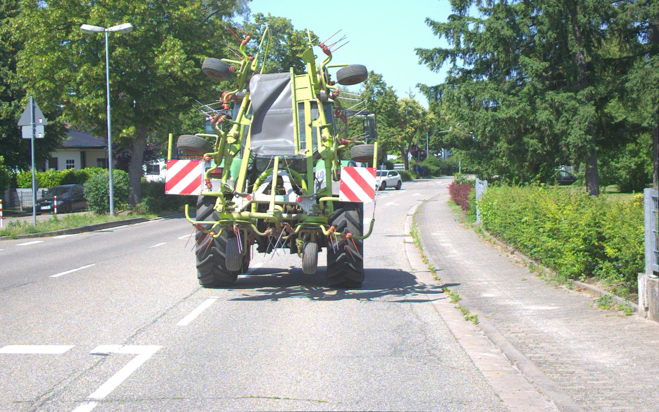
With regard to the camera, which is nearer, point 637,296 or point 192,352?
point 192,352

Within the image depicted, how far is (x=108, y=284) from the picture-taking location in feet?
56.0

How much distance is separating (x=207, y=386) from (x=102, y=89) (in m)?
33.2

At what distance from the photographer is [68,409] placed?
788cm

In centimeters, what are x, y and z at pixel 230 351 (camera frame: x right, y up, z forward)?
(-87, -135, 1063)

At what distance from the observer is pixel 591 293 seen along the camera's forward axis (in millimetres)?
14625

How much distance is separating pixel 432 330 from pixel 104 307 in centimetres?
425

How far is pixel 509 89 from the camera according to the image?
124 ft

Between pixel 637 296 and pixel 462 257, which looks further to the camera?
pixel 462 257

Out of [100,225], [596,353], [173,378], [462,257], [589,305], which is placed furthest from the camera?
[100,225]

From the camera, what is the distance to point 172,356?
1036 cm

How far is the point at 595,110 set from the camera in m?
35.7

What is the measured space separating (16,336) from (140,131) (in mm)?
30016

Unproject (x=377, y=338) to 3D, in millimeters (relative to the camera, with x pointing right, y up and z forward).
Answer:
(487, -1326, 11492)

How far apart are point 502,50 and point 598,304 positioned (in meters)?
23.6

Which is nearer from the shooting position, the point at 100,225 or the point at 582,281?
the point at 582,281

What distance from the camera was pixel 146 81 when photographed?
4214 cm

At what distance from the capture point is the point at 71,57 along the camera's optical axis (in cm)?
4180

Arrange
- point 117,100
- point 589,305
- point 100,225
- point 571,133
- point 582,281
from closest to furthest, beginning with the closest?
1. point 589,305
2. point 582,281
3. point 100,225
4. point 571,133
5. point 117,100

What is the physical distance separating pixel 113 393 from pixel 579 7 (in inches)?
1188

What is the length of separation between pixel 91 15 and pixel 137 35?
2.19 m

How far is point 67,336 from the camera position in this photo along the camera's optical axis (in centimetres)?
1161

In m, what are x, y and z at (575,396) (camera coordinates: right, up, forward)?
(1.75, -1.37, 8.31)
